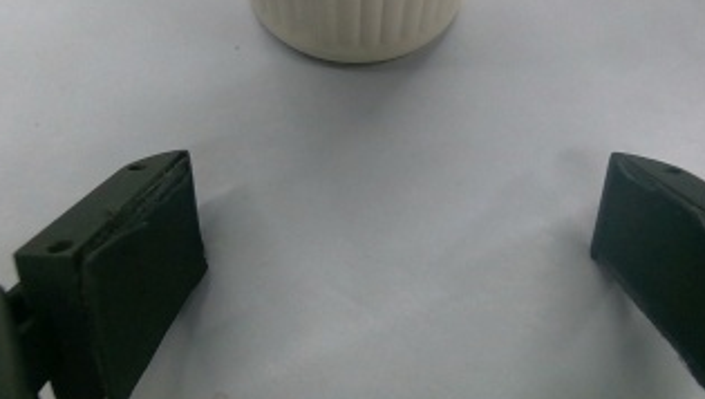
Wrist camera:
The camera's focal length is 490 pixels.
Operator: Estimate depth: the spot at pixel x=135, y=151. Measure in inches.
Robot: 4
Operator: Camera-to-spot at pixel x=475, y=113 range? Measure in inches.
Robot: 5
Operator: Where along the depth axis is the spot at pixel x=352, y=200, counting from the camera? Measure in inches.
Robot: 4
Operator: What's the depth of the spot at pixel x=439, y=155 in this frame? Measure in inches.
Robot: 4
Operator: In this picture, how far from the camera is the spot at pixel x=591, y=303? Measure in inches.
Robot: 4
